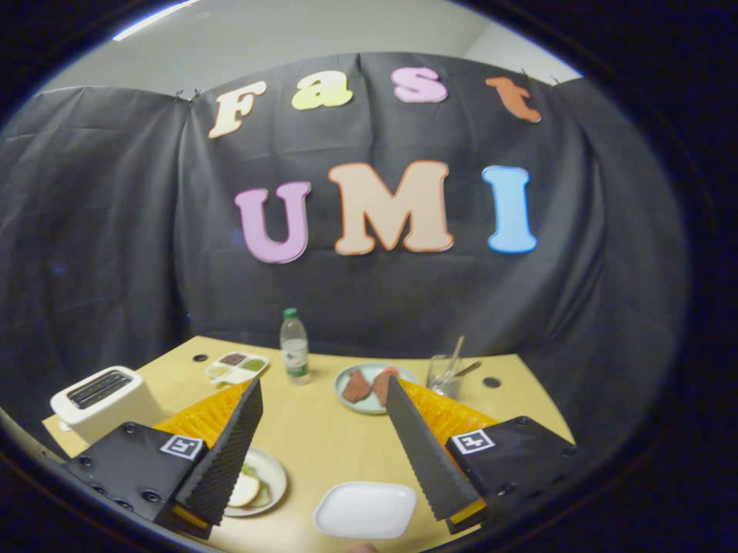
Q: Give me the range from the camera to the surface at (437, 360). Answer in meters. Number only.
A: 0.560
Q: Nearer to camera: the surface at (183, 190), or the surface at (407, 152)?
A: surface at (407, 152)
Q: Compute the depth of the surface at (501, 323) in camera coordinates. Answer in meters. Number only.
A: 0.741
